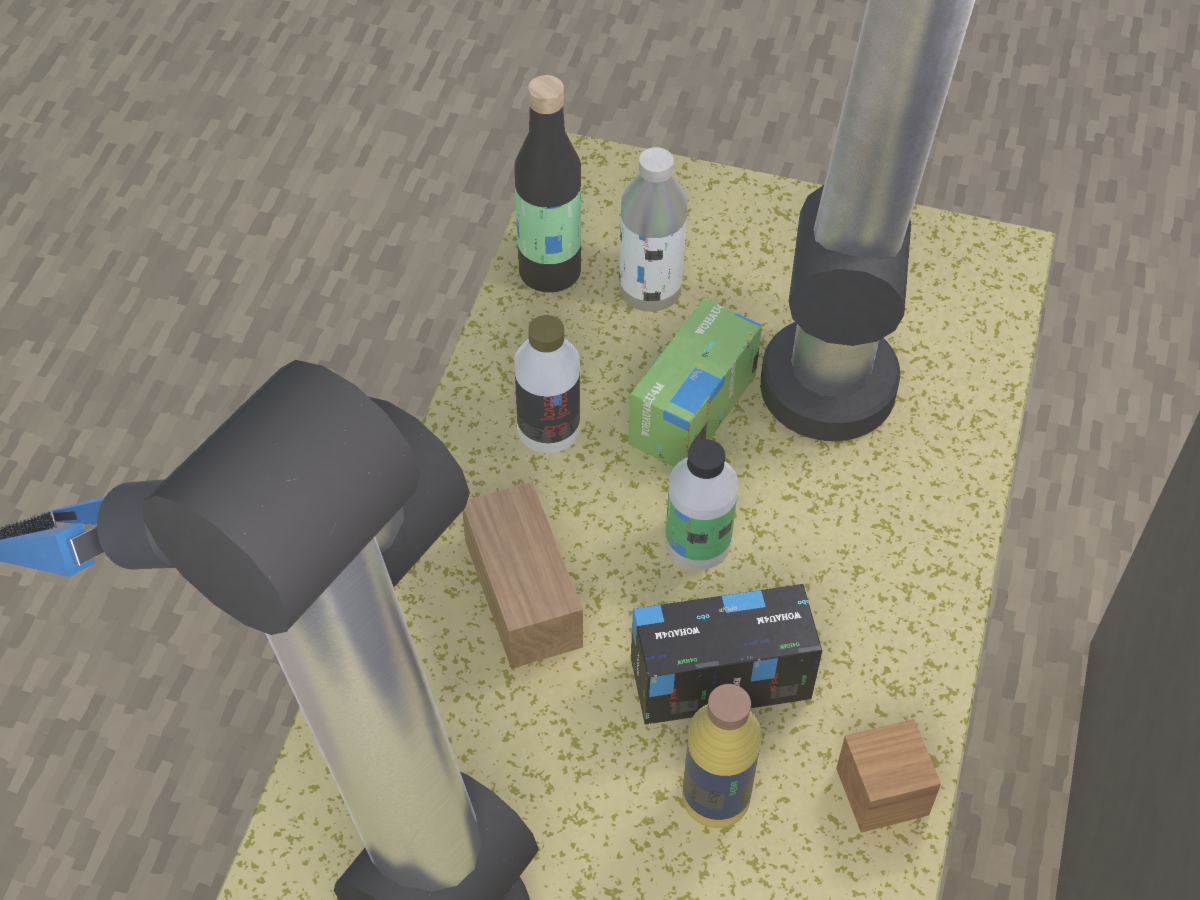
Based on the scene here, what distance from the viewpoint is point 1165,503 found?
6.402 ft

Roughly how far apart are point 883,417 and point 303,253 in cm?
134.0

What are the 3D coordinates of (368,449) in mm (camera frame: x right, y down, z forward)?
(-116, 0, 873)

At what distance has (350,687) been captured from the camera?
96.2 cm

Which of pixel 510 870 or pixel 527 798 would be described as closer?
pixel 510 870

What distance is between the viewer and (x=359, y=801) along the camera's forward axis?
1.059 metres

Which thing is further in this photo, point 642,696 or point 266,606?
point 642,696

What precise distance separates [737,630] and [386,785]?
0.397 meters

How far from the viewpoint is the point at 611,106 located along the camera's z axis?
9.398 feet

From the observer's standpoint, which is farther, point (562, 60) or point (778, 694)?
point (562, 60)

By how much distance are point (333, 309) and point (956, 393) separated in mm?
1250

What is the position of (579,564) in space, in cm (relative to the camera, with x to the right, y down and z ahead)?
(-1.7, 9.7, 148.3)

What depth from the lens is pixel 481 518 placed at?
1.437 metres

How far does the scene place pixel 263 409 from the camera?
2.867ft

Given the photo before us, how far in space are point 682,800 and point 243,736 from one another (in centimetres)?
98.0

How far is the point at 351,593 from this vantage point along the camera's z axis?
0.914 m

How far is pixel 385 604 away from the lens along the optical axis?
949mm
